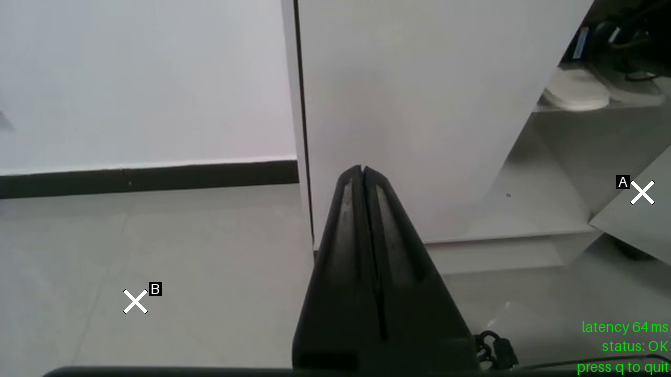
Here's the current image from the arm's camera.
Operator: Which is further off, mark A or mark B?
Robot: mark B
